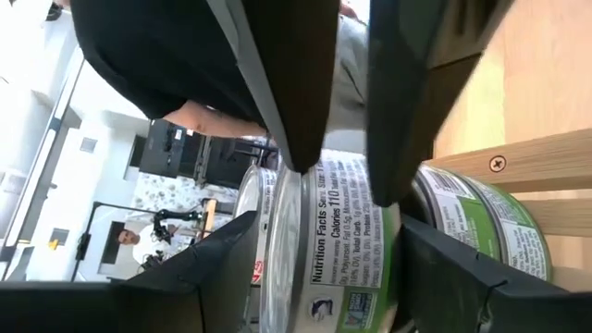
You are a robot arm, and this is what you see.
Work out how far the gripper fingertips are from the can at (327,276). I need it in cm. ~2.7 cm
